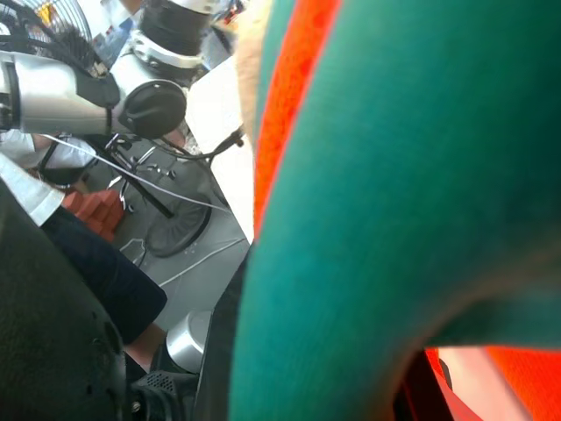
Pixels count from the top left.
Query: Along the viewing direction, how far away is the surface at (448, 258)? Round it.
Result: Its depth is about 2 inches.
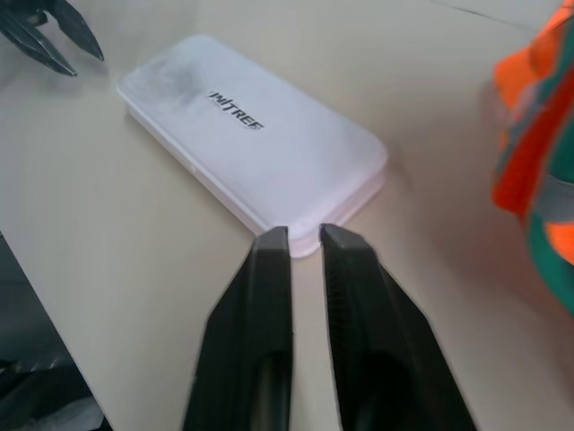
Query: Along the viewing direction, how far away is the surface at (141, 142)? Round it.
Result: Its depth is about 10 inches.
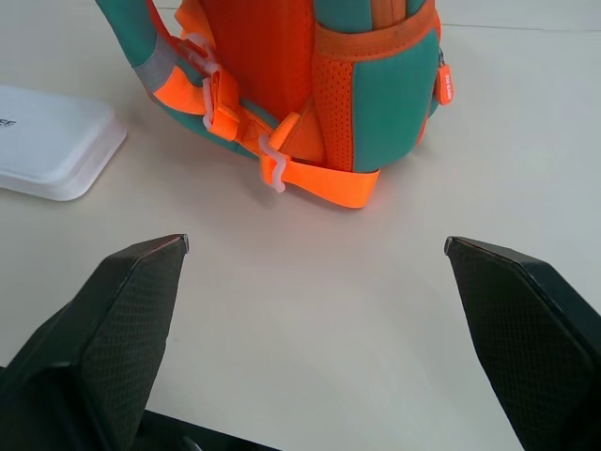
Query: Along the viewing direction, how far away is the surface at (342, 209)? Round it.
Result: Its depth is about 9 inches.
